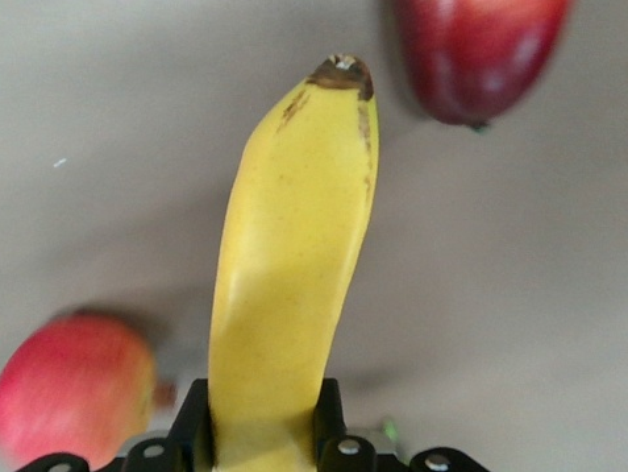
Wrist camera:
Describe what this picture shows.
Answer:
A black gripper holds a yellow banana above a plain greyish surface, with a red fruit at the upper right and a red-and-yellow fruit at the lower left.
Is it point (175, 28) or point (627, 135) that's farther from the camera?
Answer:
Point (627, 135) is further away.
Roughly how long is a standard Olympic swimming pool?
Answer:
50 metres
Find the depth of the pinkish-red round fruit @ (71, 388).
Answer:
Maybe 0.23 metres.
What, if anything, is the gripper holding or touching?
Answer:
The gripper is holding a banana between its black fingers.
